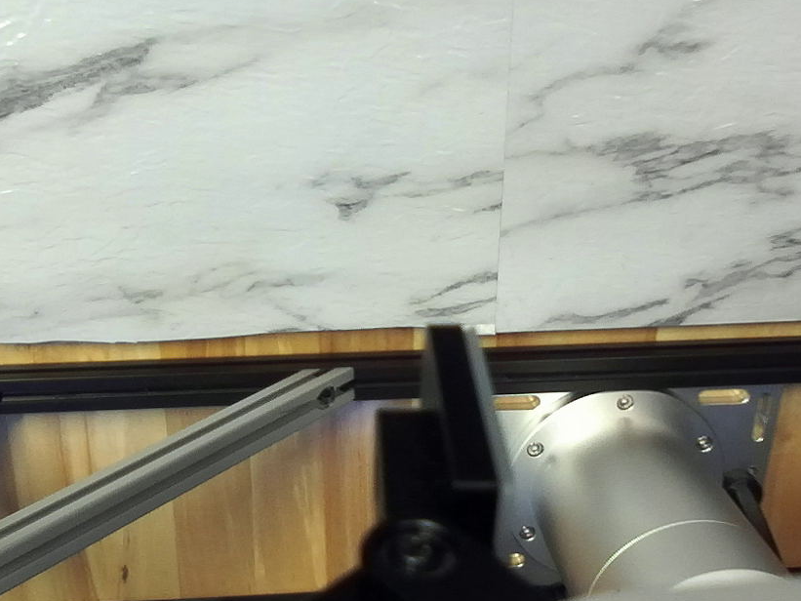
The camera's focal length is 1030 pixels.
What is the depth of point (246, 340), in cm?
54.3
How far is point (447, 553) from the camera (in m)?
0.102
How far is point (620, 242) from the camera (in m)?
0.536
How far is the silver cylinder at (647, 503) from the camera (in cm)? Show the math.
Actual size ≈ 8.9 cm
Edges: (552, 554), (711, 471)
Apparent size = √((711 − 552)² + (554 − 471)²) = 179 px
Distance = focal length × actual size / apparent size = 1030 × 8.9 / 179 = 51.2 cm
